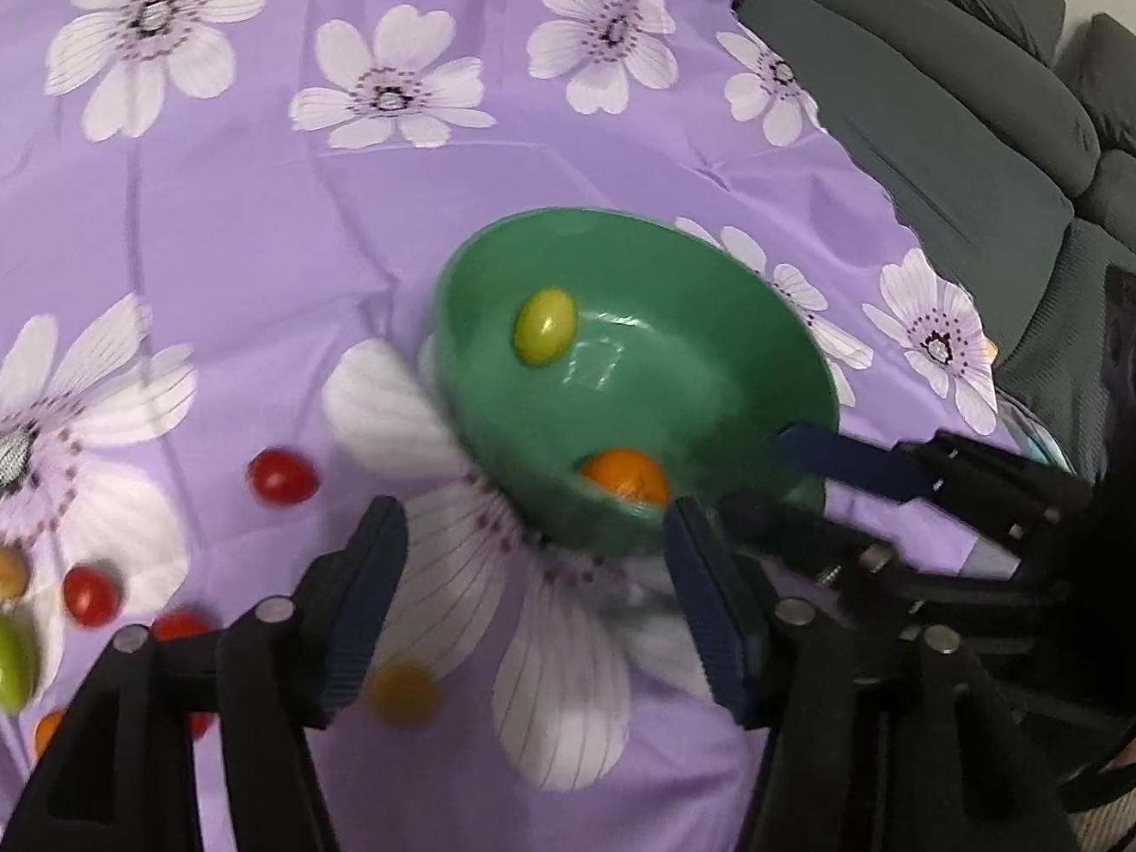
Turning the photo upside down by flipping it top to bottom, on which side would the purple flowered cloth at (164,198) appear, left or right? left
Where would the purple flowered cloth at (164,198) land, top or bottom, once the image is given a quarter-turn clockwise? top
